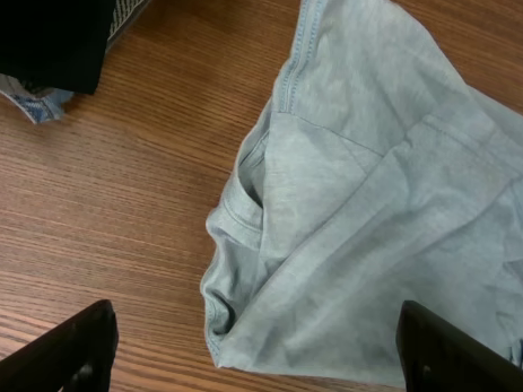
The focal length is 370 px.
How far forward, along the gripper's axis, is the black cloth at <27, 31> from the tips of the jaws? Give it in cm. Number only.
5
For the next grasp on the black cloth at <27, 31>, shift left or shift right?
left
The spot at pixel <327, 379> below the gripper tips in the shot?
yes
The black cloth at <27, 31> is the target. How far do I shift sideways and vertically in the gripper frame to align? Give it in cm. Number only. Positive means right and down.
[-7, -7]
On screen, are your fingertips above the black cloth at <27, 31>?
no
